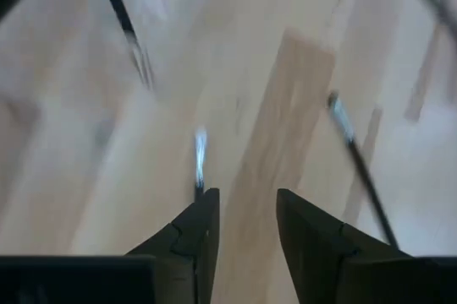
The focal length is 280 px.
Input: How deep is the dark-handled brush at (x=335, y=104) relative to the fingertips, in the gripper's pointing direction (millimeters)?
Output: 117 mm.
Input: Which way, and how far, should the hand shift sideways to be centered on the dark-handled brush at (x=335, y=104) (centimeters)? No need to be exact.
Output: Right: 8 cm.
